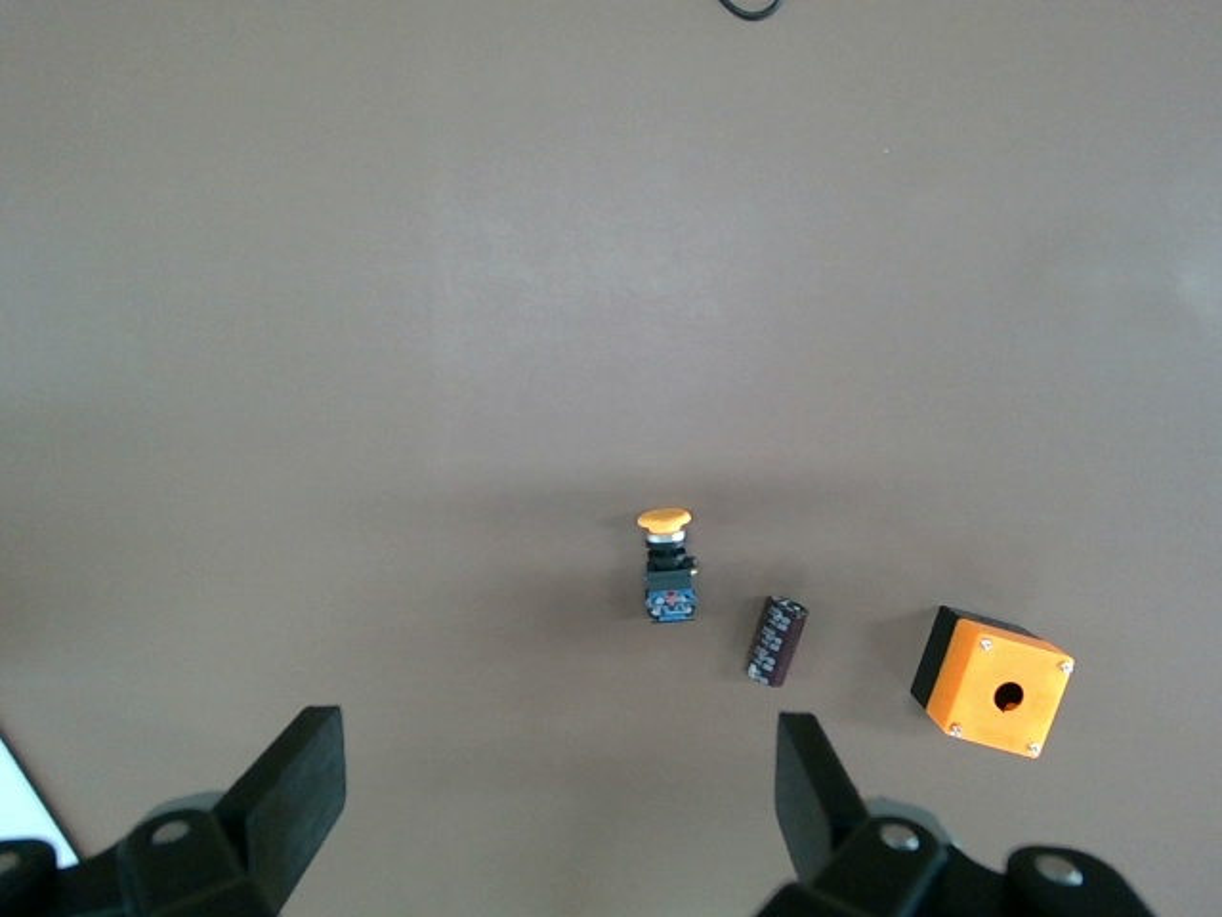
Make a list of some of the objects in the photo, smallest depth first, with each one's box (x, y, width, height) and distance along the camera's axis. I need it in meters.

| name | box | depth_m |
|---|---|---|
| yellow push button switch | [911, 606, 164, 151] | 0.509 |
| black cylindrical capacitor | [747, 596, 61, 92] | 0.543 |

